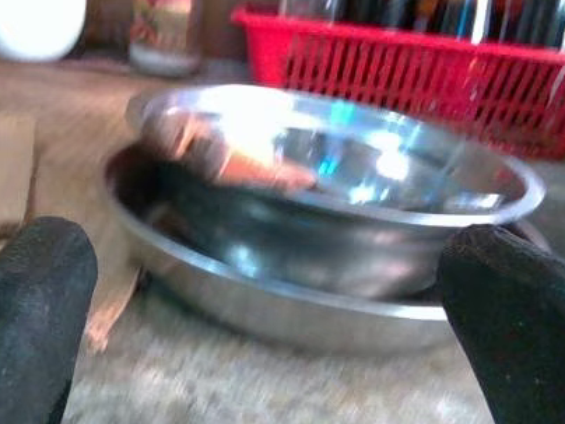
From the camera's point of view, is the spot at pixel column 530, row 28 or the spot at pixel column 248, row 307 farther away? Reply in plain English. Between the spot at pixel column 530, row 28 and the spot at pixel column 248, row 307, the one that lies farther from the camera is the spot at pixel column 530, row 28.
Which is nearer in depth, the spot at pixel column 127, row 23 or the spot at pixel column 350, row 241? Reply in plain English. In this photo, of the spot at pixel column 127, row 23 and the spot at pixel column 350, row 241, the one closer to the camera is the spot at pixel column 350, row 241.
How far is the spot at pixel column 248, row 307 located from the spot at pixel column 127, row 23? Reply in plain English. Measured point to point, the spot at pixel column 248, row 307 and the spot at pixel column 127, row 23 are 51.4 cm apart.
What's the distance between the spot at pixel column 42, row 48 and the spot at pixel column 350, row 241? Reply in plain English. A string stretched from the spot at pixel column 42, row 48 to the spot at pixel column 350, row 241 would measure 43.8 cm.
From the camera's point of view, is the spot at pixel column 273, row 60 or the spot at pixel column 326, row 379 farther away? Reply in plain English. Comparing how far the spot at pixel column 326, row 379 and the spot at pixel column 273, row 60 are from the camera, the farther is the spot at pixel column 273, row 60.
